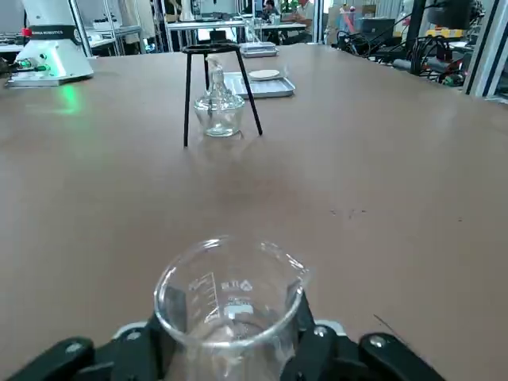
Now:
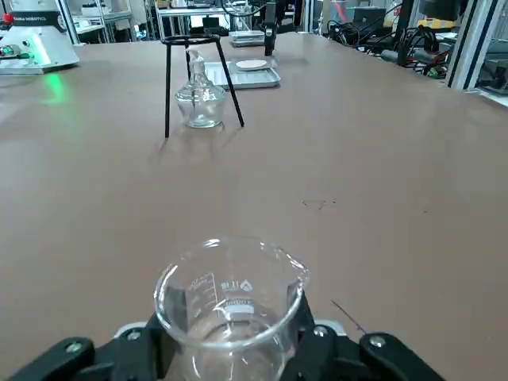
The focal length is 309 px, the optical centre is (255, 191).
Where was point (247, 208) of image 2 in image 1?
[274, 217]
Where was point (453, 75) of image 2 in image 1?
[472, 82]
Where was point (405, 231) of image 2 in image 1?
[441, 241]
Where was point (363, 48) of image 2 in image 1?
[374, 58]
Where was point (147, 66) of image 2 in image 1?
[160, 77]
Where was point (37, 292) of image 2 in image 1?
[64, 304]
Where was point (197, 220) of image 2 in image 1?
[223, 229]
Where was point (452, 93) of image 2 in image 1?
[471, 100]
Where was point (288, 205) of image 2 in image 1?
[316, 215]
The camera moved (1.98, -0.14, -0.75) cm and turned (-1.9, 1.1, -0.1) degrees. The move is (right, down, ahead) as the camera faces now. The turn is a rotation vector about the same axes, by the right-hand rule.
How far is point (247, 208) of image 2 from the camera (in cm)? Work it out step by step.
Match in image 1: (274, 217)
Lens distortion: small
Without the rotation = (274, 217) rotated by (1.9, -1.1, 0.1) degrees = (268, 207)
Disparity in x = 268 − 247 = 21 px
Pixels from centre = 268 − 255 = 13 px
Depth = (focal length × move right − pixels from centre × move ahead) ÷ disparity = (309 × 1.98 − 13 × (-0.75)) ÷ 21 = (611.82 − (-9.75)) ÷ 21 = 621.57 ÷ 21 = 29.6 cm
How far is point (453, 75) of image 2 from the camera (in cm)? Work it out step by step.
Match in image 1: (472, 82)
Lens distortion: small
Without the rotation = (472, 82) rotated by (1.9, -1.1, 0.1) degrees = (466, 72)
Disparity in x = 466 − 453 = 13 px
Pixels from centre = 466 − 255 = 211 px
Depth = (focal length × move right − pixels from centre × move ahead) ÷ disparity = (309 × 1.98 − 211 × (-0.75)) ÷ 13 = (611.82 − (-158.25)) ÷ 13 = 770.07 ÷ 13 = 59.2 cm
